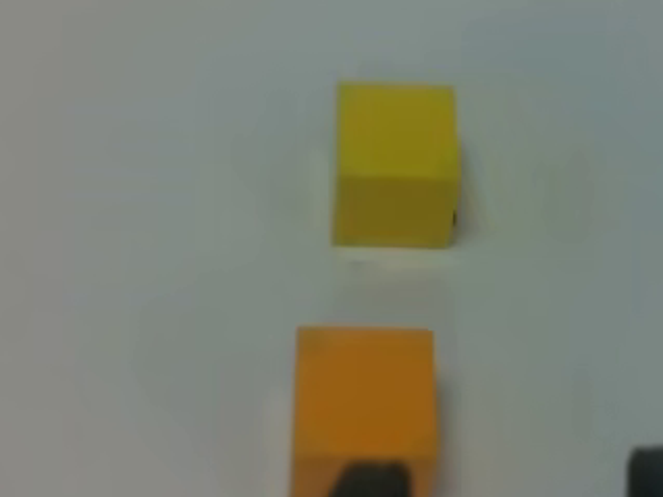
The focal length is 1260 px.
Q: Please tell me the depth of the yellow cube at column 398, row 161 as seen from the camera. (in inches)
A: 16 in
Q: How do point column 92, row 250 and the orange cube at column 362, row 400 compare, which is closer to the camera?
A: the orange cube at column 362, row 400
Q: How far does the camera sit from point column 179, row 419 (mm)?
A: 390 mm
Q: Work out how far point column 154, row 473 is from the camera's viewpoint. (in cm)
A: 38 cm
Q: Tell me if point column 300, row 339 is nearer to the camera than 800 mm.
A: yes
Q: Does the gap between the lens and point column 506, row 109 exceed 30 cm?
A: yes
